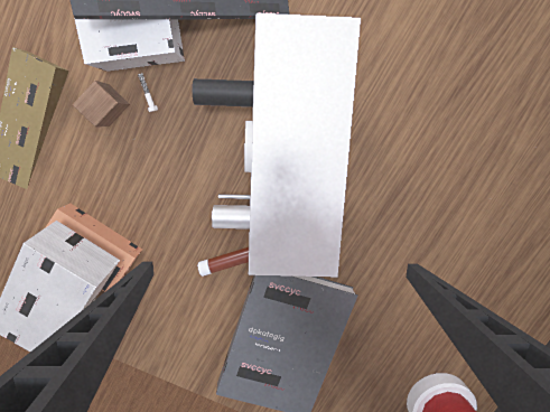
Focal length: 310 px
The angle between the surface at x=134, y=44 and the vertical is 90 degrees.
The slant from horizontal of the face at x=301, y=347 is 0 degrees.
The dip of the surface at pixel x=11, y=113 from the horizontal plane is 9 degrees.
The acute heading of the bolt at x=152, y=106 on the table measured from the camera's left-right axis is 74 degrees.
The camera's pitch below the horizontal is 74 degrees.
